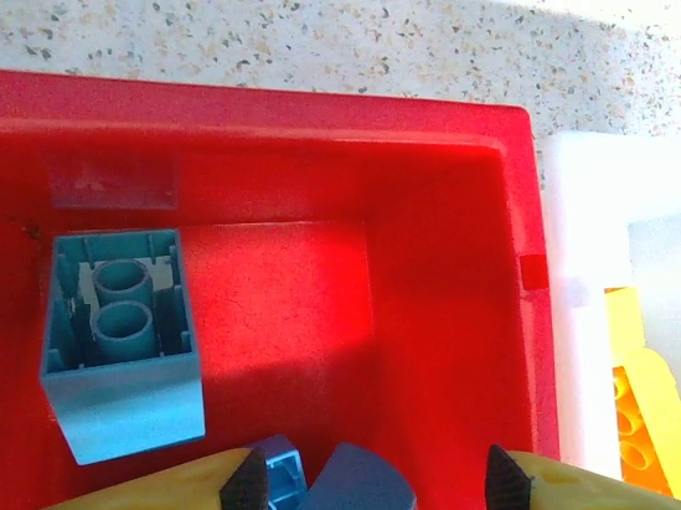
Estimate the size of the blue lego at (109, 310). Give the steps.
Actual size: about 5.8 cm
Edge pixels: (97, 234), (133, 452)
Size in the image = sqrt((133 - 97)^2 + (452 - 234)^2) = 221 px
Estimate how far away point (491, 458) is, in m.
0.09
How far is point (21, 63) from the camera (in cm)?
13.3
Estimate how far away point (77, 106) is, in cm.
7.0
